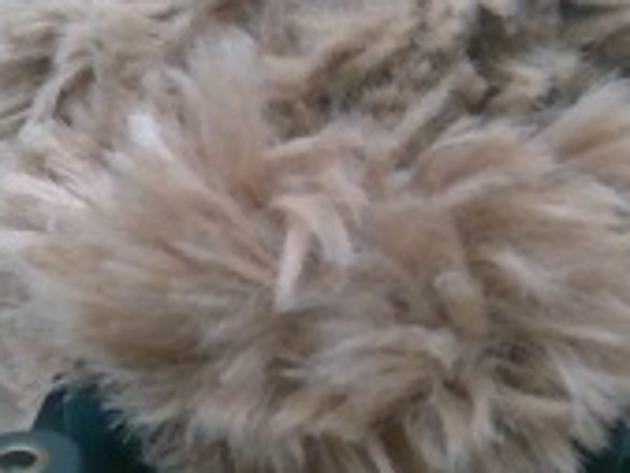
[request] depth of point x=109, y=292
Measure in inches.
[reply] Around 3 inches
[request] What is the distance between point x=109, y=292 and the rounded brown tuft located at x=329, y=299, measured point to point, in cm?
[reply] Around 2 centimetres
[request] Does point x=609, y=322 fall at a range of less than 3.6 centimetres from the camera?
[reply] No
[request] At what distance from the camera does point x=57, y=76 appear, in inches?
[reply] Around 3 inches
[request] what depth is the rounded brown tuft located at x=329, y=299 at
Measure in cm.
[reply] Around 7 centimetres
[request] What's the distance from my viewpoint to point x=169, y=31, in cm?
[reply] Around 7 centimetres
